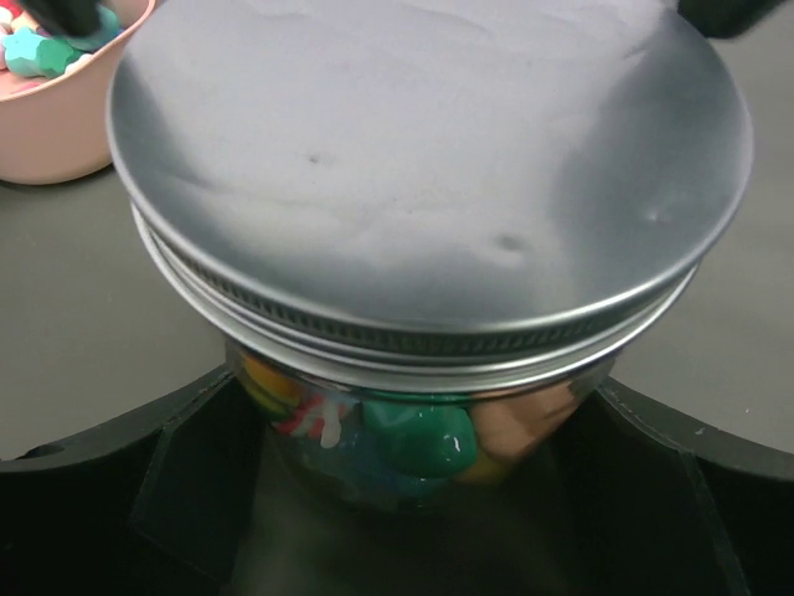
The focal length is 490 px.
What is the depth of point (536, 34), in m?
0.071
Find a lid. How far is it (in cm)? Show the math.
Pixel: (387, 183)
Endpoints: (127, 185), (744, 185)
Apparent size = 744 - 127 = 617 px
True size: about 7.6 cm
Distance from the camera = focal length * true size / apparent size = 490 * 7.6 / 617 = 6.0 cm
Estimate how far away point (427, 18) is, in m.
0.073
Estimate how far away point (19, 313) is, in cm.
13.9
